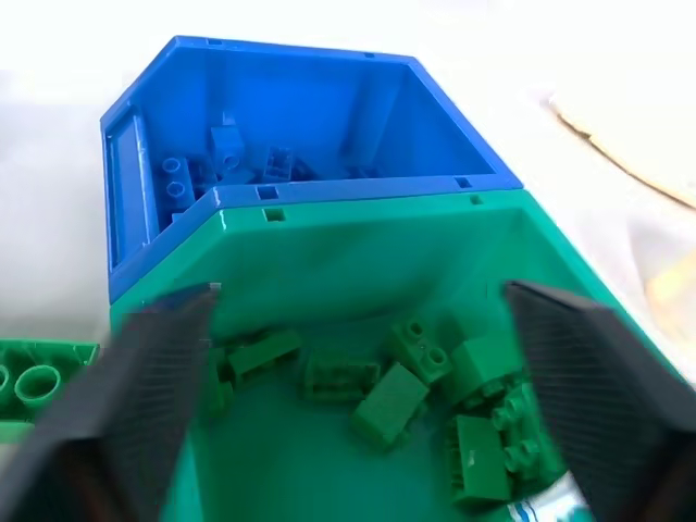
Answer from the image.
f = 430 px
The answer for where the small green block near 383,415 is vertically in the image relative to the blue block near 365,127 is down.
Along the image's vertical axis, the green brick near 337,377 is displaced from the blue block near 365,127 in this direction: down.
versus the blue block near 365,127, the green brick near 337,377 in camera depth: closer
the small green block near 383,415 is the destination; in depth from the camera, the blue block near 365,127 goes closer
